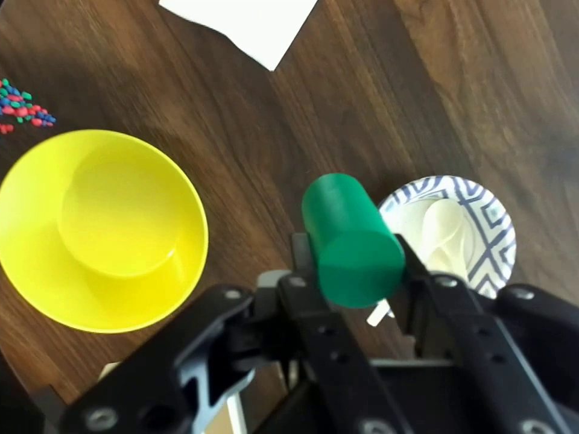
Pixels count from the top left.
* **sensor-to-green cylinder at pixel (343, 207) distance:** 15.6 centimeters
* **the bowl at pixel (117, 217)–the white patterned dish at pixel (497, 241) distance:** 37.3 centimeters
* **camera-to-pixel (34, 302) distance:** 36.8 centimeters
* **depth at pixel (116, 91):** 40.2 centimeters
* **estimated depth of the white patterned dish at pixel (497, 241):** 44.8 centimeters
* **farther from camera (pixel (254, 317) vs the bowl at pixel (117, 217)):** the bowl at pixel (117, 217)
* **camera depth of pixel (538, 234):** 48.7 centimeters
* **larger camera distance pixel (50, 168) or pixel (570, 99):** pixel (570, 99)
